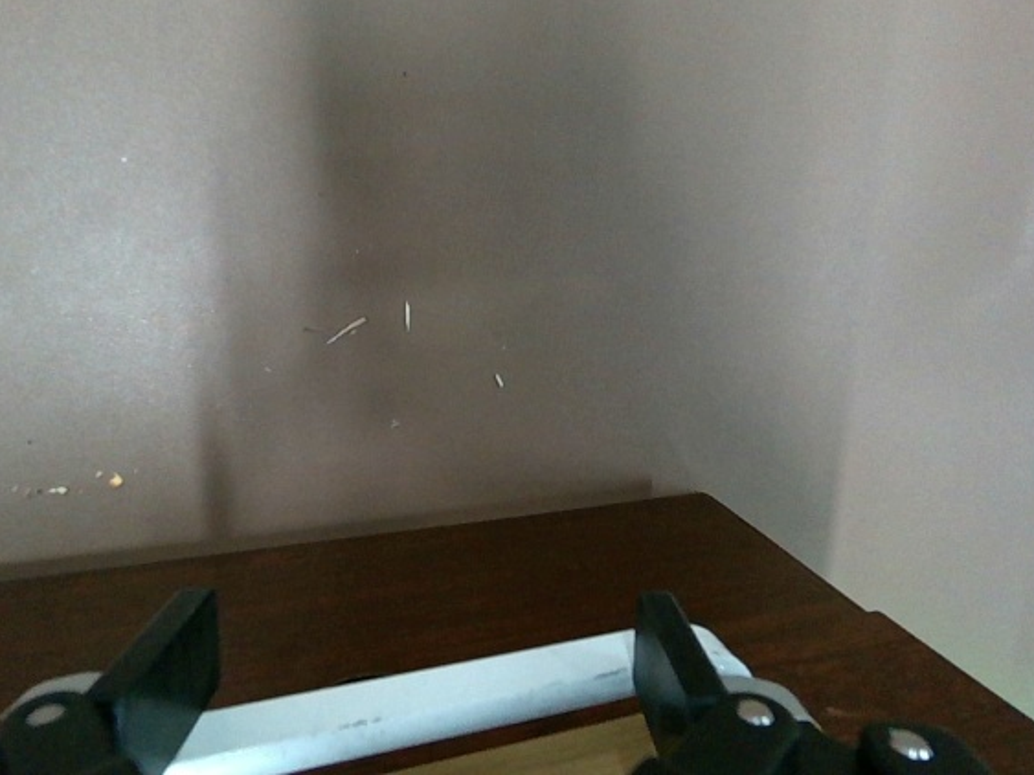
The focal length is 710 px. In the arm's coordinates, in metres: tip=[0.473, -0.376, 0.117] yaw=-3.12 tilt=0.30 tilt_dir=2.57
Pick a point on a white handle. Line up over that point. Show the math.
White handle: pixel (432, 709)
Where the gripper would land: (366, 423)
Offset right in the picture ≈ -0.001 m
Offset up in the picture ≈ -0.016 m
Picture right, in the arm's axes = (cos(yaw), sin(yaw)) = (cos(-3.12), sin(-3.12)) = (-1.000, -0.022)
Picture up, in the arm's axes = (-sin(yaw), cos(yaw)) = (0.022, -1.000)
Move = offset right · picture right + offset up · picture up = -0.001 · (-1.000, -0.022) + (-0.016) · (0.022, -1.000) = (0.001, 0.016) m
Target = tip + move = (0.473, -0.376) + (0.001, 0.016) = (0.474, -0.360) m
Distance to move = √(0.001² + 0.016²) = 0.016 m
Lined up to begin with (within 0.02 m)? 0.016 < 0.02, so yes
